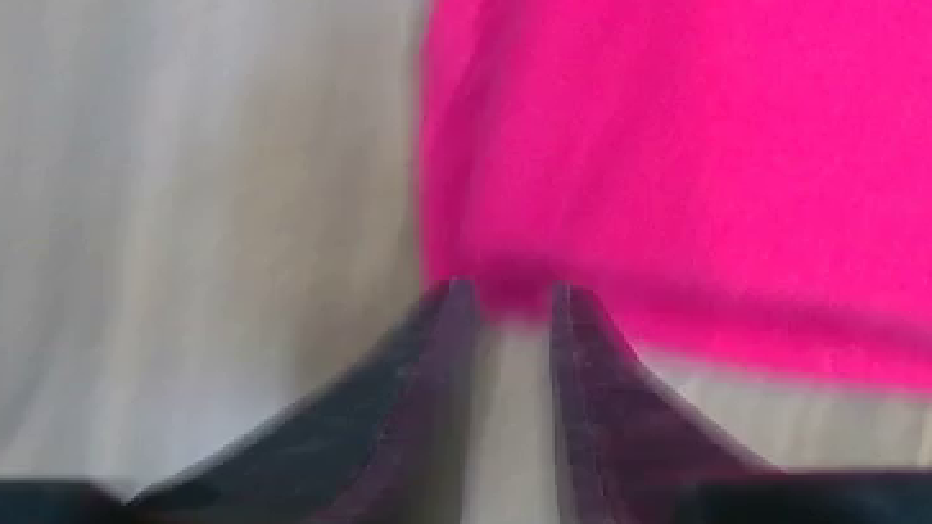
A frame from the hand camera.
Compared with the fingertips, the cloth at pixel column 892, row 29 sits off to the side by 2.5 in to the right.
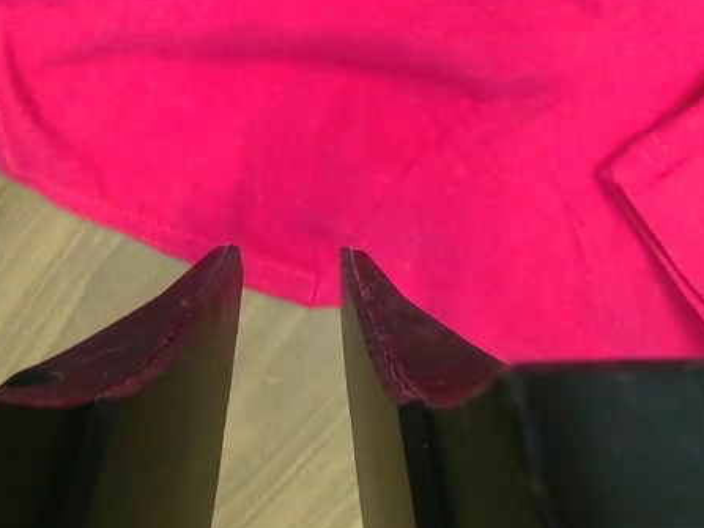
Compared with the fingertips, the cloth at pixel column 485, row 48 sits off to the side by 2.6 in to the right.
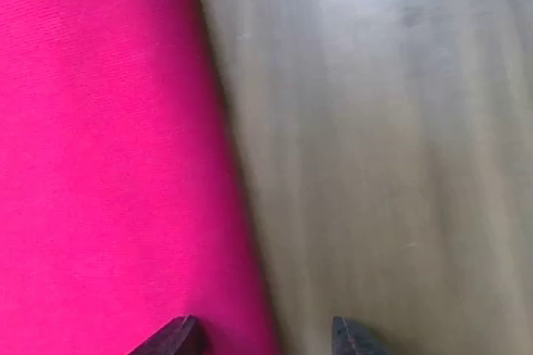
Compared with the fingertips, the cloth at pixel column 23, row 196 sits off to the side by 2.6 in to the left.
